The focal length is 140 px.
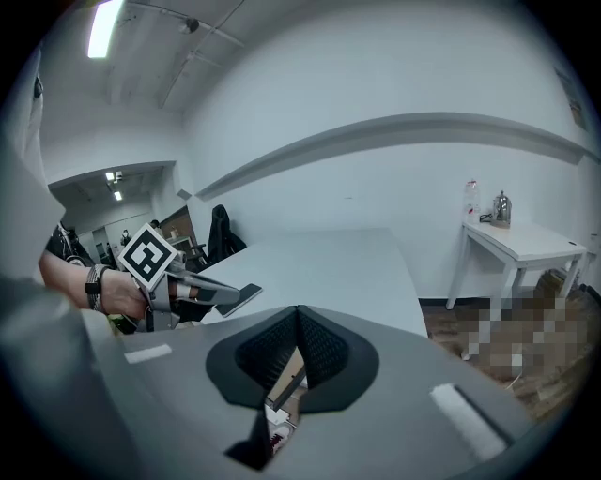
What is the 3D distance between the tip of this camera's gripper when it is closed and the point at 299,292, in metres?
0.346

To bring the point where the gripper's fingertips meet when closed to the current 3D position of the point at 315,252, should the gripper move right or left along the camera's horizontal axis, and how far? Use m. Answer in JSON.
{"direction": "right", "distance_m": 0.077}

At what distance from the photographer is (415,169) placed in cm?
75.8

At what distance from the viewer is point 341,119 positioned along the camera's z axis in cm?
76.2

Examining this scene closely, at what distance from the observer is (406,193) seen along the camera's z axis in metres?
0.841

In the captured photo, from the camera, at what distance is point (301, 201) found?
1254 mm

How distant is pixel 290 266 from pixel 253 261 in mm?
252

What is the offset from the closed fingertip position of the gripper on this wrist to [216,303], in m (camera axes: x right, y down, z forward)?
(-0.128, 0.052, 0.087)

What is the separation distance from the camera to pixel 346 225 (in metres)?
1.127

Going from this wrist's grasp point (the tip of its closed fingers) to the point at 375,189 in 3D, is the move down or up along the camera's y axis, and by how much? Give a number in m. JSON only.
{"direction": "up", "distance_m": 0.401}

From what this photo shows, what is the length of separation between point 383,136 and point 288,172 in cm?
82.7

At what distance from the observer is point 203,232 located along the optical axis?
227.8 cm

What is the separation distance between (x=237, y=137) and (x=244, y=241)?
1.271m

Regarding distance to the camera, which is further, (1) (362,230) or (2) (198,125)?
(2) (198,125)

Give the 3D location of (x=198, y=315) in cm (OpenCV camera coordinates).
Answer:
(-17.9, 13.6, 19.6)

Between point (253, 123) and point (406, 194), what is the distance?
141.8 centimetres

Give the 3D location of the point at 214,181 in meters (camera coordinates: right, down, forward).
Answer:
(-1.108, -0.714, 1.574)

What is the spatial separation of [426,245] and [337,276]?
0.900 metres

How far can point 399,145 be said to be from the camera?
75.7 centimetres

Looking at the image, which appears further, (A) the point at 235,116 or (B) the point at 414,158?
(A) the point at 235,116

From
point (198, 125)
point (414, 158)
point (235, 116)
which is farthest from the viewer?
point (198, 125)

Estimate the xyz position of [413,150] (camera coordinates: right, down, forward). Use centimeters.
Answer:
(75.9, -59.0, 72.1)

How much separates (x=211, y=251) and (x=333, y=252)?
60.79 inches

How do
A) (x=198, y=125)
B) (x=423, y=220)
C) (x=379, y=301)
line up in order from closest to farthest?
(x=379, y=301) → (x=423, y=220) → (x=198, y=125)

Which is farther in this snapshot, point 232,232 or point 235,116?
point 232,232

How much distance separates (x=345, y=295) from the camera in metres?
0.381

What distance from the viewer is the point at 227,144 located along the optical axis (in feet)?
4.215
